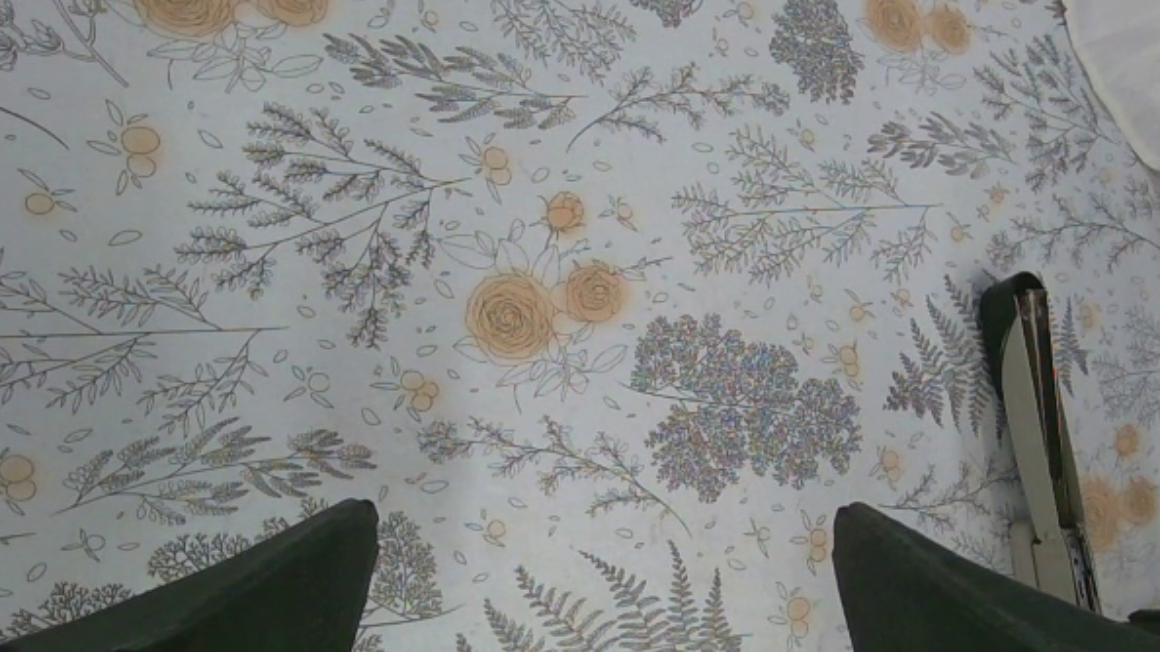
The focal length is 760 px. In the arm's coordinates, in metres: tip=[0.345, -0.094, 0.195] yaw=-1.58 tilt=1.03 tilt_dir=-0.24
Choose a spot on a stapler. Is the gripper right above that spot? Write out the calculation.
Stapler: pixel (1051, 551)
Going straight down, the gripper lands at: (452, 510)
Gap right in the image ~ 0.317 m
Gap up in the image ~ -0.023 m
Image right, in the arm's axes = (cos(yaw), sin(yaw)) = (cos(-1.58), sin(-1.58)) = (-0.009, -1.000)
Image up, in the arm's axes = (-sin(yaw), cos(yaw)) = (1.000, -0.009)
Move = gap right * image right + gap up * image up = 0.317 * (-0.009, -1.000) + (-0.023) * (1.000, -0.009) = (-0.026, -0.317) m
Target = tip + move = (0.345, -0.094) + (-0.026, -0.317) = (0.319, -0.411) m
Distance to move = sqrt((-0.026)**2 + (-0.317)**2) = 0.318 m
Lined up (within 0.02 m)? 0.318 >= 0.02, so no
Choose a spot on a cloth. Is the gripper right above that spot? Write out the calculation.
Cloth: pixel (582, 254)
Going straight down, the gripper lands at: (452, 510)
Gap right in the image ~ 0.056 m
Gap up in the image ~ 0.117 m
Image right, in the arm's axes = (cos(yaw), sin(yaw)) = (cos(-1.58), sin(-1.58)) = (-0.009, -1.000)
Image up, in the arm's axes = (-sin(yaw), cos(yaw)) = (1.000, -0.009)
Move = gap right * image right + gap up * image up = 0.056 * (-0.009, -1.000) + 0.117 * (1.000, -0.009) = (0.116, -0.057) m
Target = tip + move = (0.345, -0.094) + (0.116, -0.057) = (0.461, -0.151) m
Distance to move = sqrt(0.116**2 + (-0.057)**2) = 0.129 m
Lined up (within 0.02 m)? 0.129 >= 0.02, so no
